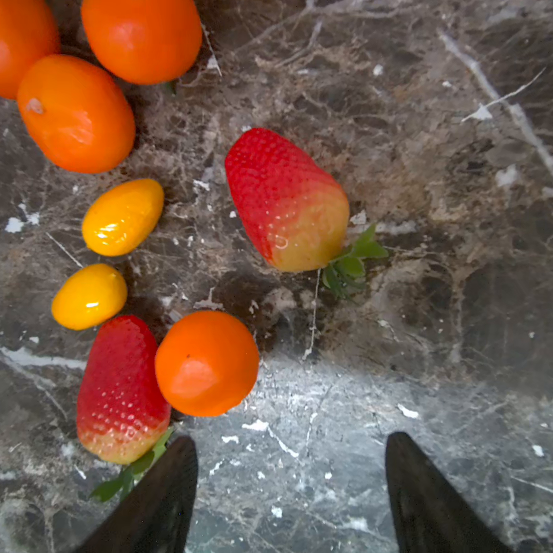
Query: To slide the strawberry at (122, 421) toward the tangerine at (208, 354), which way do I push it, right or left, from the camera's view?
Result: Right
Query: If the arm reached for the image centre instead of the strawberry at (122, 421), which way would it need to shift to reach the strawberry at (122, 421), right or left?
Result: Left
